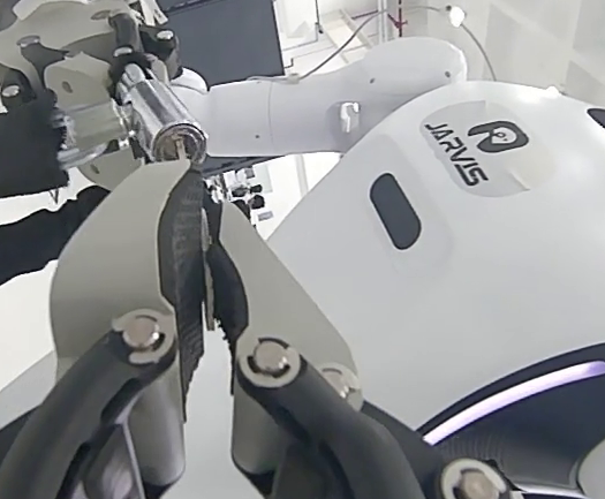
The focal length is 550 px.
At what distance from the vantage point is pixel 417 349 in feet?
1.141

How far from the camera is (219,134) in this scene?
588 mm

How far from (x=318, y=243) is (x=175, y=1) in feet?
12.035

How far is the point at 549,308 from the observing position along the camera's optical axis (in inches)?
12.52

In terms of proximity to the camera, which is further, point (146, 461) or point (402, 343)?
point (402, 343)

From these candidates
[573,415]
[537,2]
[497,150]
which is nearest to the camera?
[573,415]

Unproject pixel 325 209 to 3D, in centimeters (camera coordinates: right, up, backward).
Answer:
(1.8, 3.2, -44.4)

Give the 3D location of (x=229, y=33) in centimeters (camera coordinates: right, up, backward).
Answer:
(-50.3, 152.5, -379.0)

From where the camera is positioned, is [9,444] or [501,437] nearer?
[9,444]

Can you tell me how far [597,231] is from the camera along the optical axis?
0.327 m

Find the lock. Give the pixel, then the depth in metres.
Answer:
(151, 115), 0.162 metres

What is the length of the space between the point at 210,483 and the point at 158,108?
0.336 m

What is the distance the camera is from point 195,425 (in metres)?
0.418

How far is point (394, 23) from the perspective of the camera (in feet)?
22.524

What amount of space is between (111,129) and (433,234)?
0.233m

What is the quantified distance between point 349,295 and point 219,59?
150.04 inches

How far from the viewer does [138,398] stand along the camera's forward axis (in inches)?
3.36

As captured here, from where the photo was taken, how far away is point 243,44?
3854 millimetres
